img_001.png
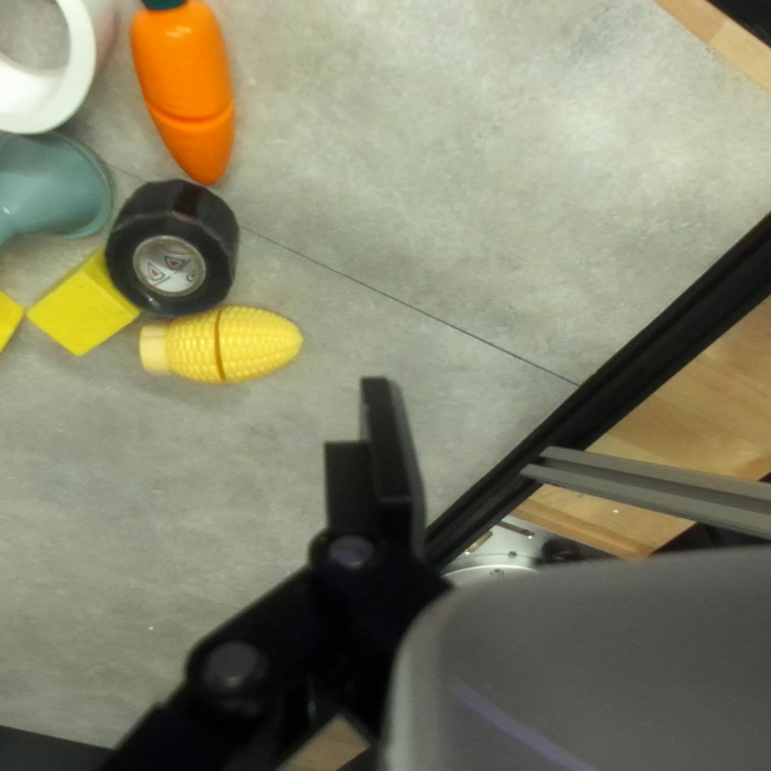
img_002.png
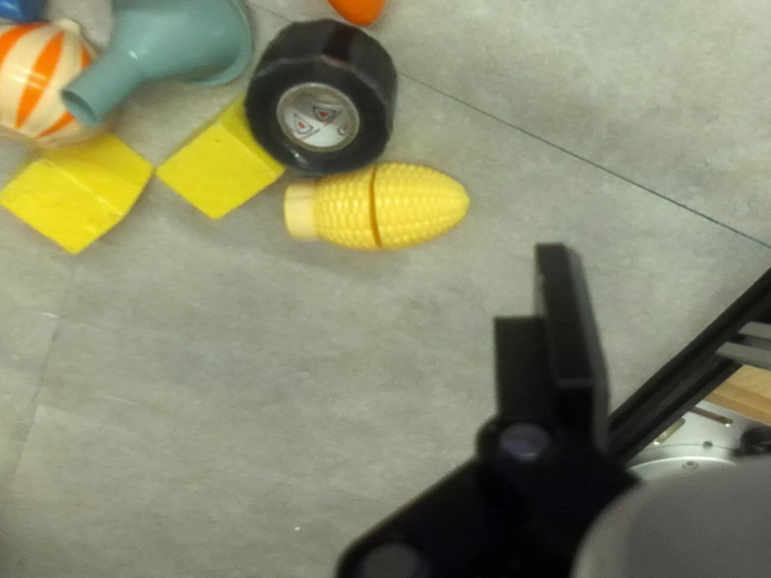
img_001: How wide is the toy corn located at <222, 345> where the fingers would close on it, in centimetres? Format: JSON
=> {"estimate_cm": 4}
